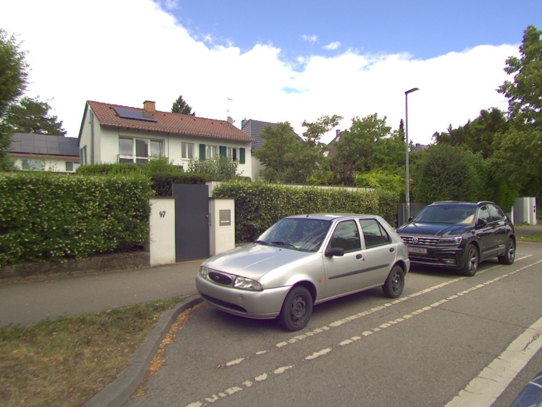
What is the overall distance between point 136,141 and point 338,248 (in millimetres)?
21150

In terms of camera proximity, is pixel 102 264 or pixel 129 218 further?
pixel 129 218

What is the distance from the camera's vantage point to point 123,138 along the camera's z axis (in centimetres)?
2360

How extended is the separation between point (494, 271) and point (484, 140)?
27.3 m

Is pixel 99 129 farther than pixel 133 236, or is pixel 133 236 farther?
pixel 99 129

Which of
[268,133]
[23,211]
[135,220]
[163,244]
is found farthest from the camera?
[268,133]

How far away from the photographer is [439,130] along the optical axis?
144 ft

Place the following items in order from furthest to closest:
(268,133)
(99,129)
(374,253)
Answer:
(99,129) → (268,133) → (374,253)

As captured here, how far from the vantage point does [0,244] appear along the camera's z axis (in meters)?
5.73

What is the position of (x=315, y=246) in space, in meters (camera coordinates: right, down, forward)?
(0.61, 0.57, 4.99)

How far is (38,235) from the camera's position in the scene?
19.8 feet

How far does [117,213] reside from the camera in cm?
704

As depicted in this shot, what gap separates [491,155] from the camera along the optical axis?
1007 inches

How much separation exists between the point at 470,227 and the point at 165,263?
22.4ft

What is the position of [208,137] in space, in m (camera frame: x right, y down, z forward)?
(-4.57, -4.58, 25.78)

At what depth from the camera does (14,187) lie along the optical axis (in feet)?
19.0

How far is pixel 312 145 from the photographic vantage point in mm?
14397

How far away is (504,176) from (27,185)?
1033 inches

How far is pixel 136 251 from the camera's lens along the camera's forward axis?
24.5 feet

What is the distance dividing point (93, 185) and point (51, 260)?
1514 mm

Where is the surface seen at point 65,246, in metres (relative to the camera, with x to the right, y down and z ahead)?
(-3.77, 0.76, 6.37)

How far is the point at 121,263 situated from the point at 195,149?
18.8 metres
